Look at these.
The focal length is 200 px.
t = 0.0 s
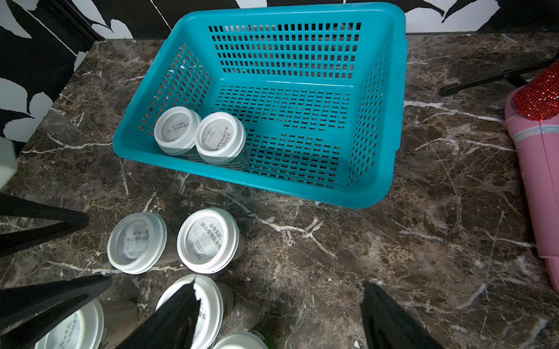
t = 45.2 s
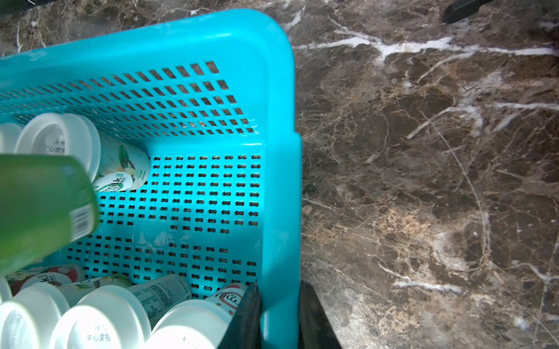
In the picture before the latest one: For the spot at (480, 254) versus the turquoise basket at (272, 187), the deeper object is the spot at (480, 254).
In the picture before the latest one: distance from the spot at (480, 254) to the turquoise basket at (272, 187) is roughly 26.2 centimetres
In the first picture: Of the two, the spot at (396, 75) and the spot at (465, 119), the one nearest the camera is the spot at (396, 75).
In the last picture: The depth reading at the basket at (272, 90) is 9.4 centimetres.
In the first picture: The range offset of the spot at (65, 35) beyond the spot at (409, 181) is 27.8 centimetres.
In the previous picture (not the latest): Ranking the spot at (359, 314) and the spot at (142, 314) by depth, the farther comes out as the spot at (142, 314).
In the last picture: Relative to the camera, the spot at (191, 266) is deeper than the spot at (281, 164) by 11.2 centimetres.
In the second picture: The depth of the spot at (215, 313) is 12.7 centimetres.
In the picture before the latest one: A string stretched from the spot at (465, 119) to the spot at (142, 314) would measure 54.9 centimetres.
